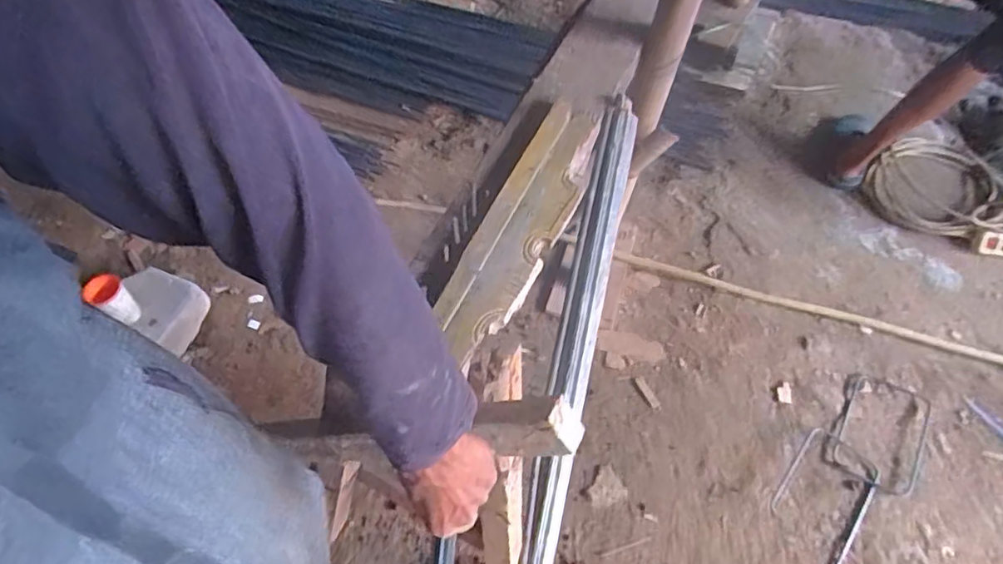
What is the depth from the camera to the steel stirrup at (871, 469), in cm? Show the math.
Edges: (896, 383), (862, 482)
Physical size parallel to the image plane ≈ 22.9 cm
Size in pixels = sqrt((896 - 862)^2 + (482 - 383)^2) = 105 px
Focal length ≈ 610 px
Depth = focal length * physical size / size in pixels = 610 * 22.9 / 105 = 133.0 cm
